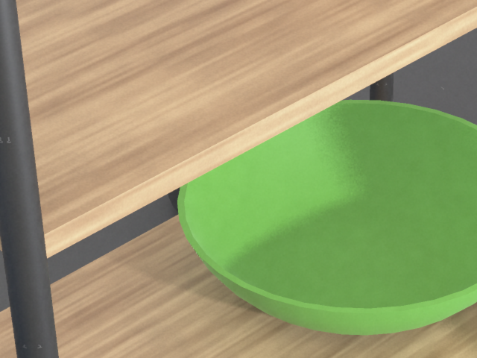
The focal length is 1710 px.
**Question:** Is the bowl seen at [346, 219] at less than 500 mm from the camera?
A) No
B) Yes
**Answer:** A

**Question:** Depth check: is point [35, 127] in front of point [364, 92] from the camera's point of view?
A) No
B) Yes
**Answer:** B

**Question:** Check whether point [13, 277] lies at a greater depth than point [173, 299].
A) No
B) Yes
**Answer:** A

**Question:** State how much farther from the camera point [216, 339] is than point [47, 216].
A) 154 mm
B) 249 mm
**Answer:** B

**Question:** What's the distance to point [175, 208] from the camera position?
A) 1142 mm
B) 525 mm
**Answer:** A

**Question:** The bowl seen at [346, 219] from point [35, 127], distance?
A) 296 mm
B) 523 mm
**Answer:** A

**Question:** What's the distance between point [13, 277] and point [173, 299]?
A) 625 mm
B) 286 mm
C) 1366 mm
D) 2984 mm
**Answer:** B

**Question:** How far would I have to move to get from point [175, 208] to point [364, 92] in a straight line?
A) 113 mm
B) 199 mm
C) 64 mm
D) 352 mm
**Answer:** B

